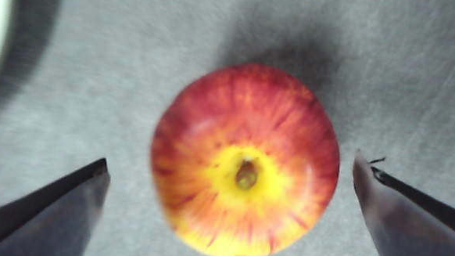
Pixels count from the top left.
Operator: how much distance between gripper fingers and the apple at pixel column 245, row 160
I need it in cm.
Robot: Distance is 1.4 cm.
